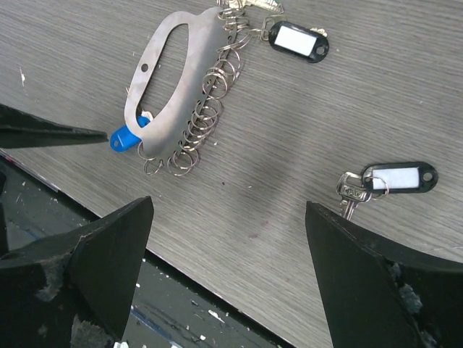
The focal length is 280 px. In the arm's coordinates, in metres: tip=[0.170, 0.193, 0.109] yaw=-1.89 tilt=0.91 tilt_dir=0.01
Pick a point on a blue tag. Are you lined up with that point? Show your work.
Blue tag: pixel (124, 138)
Going straight down, the gripper lands at: (273, 192)
Gap right in the image ≈ -0.145 m
Gap up in the image ≈ 0.048 m
Image right, in the arm's axes = (cos(yaw), sin(yaw)) = (cos(-1.89), sin(-1.89)) = (-0.314, -0.949)
Image up, in the arm's axes = (-sin(yaw), cos(yaw)) = (0.949, -0.314)
Move = gap right · image right + gap up · image up = -0.145 · (-0.314, -0.949) + 0.048 · (0.949, -0.314) = (0.091, 0.123) m
New position = tip + move = (0.170, 0.193) + (0.091, 0.123) = (0.261, 0.316) m
Distance to move = √(0.091² + 0.123²) = 0.153 m
Lined up (within 0.02 m)? 0.153 ≥ 0.02, so no
